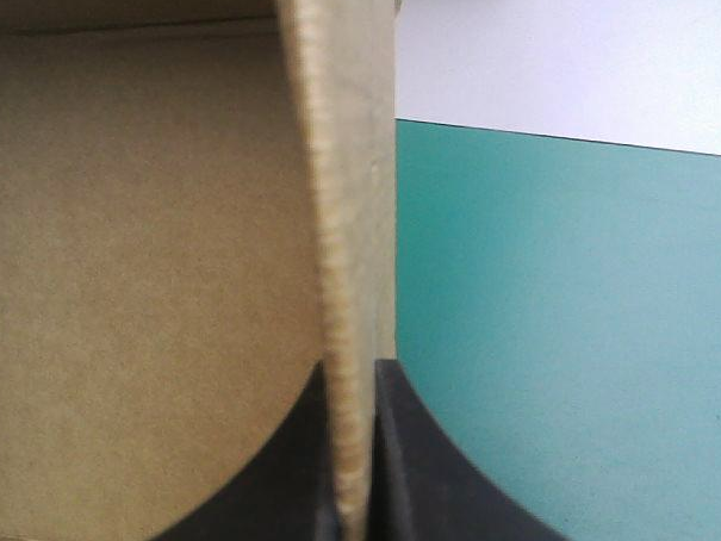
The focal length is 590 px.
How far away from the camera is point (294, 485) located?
75 mm

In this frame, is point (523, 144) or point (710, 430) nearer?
point (710, 430)

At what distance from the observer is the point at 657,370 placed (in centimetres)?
41.1

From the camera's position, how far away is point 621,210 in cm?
48.8

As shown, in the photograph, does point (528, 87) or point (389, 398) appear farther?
point (528, 87)

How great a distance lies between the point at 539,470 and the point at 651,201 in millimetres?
237

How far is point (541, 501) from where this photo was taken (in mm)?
392

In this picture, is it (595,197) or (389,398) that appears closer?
(389,398)

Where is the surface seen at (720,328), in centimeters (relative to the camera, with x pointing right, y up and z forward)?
(24.6, -3.9, 41.2)

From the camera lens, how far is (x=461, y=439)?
426 mm

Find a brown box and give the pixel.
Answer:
(138, 287)

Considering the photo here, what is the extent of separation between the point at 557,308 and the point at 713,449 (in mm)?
133

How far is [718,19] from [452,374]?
16.52 inches

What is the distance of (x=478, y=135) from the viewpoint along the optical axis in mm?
566

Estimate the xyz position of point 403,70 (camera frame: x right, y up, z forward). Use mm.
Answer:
(46, 217, 632)

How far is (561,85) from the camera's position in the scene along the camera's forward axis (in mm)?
563

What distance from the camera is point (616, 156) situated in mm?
519

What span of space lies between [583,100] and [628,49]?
0.236 ft
